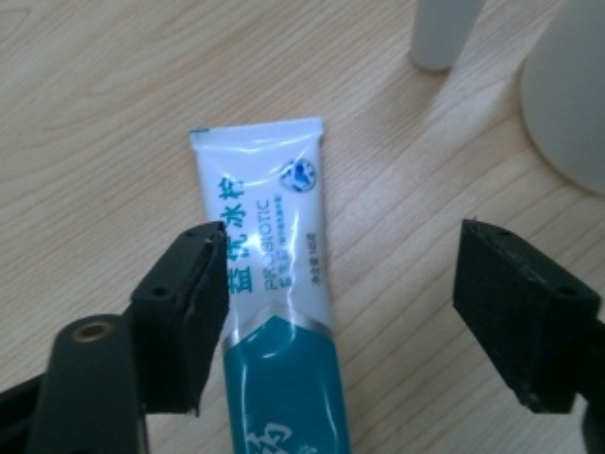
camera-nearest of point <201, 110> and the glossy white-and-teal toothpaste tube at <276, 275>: The glossy white-and-teal toothpaste tube at <276, 275>
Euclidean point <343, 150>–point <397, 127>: 2.1 centimeters
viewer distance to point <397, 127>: 14.7 centimeters
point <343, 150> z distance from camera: 14.8 centimeters
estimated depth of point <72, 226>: 15.4 centimeters
